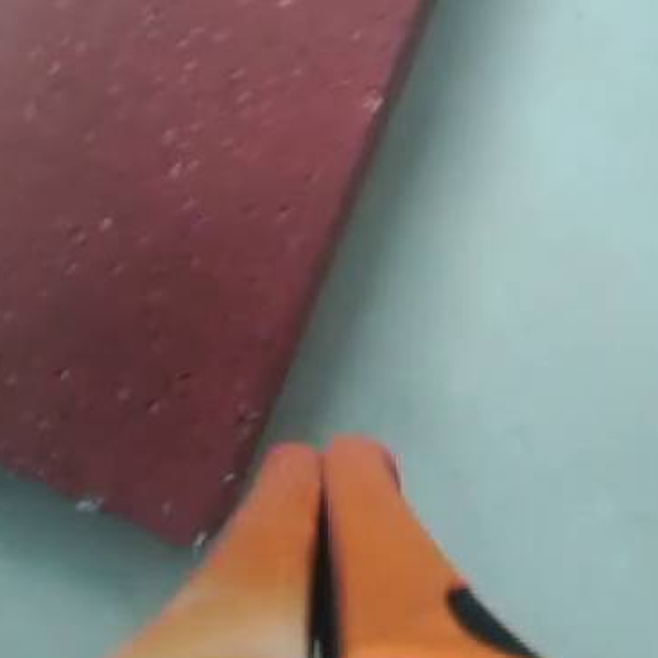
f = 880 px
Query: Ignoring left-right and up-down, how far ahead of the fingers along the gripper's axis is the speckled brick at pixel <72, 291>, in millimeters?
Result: 115 millimeters
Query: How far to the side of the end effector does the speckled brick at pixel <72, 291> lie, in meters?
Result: Left by 0.066 meters
